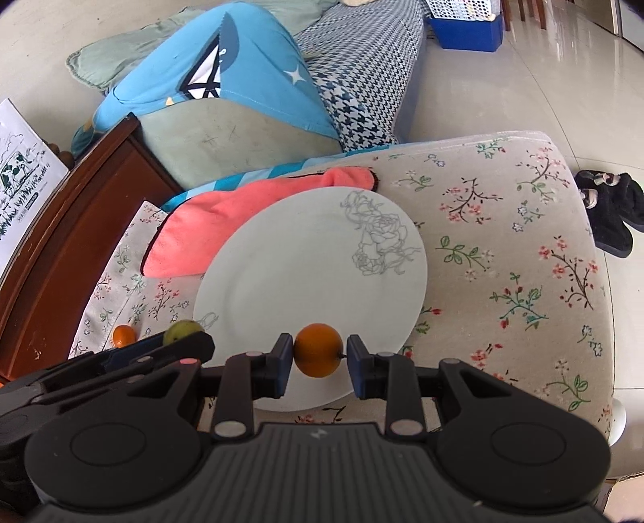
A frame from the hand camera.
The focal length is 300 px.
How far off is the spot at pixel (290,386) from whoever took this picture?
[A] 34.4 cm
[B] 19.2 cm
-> [B] 19.2 cm
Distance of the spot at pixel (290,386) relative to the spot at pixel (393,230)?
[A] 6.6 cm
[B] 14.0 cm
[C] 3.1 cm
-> [B] 14.0 cm
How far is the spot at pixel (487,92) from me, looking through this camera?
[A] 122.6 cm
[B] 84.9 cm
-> [B] 84.9 cm
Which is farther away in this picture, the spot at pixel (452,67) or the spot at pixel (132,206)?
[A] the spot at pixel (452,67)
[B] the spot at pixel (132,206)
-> [A] the spot at pixel (452,67)
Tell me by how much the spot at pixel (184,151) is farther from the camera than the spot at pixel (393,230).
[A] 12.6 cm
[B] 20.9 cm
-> [B] 20.9 cm
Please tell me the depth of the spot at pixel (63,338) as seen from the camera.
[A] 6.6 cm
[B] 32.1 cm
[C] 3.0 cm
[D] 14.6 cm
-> [B] 32.1 cm
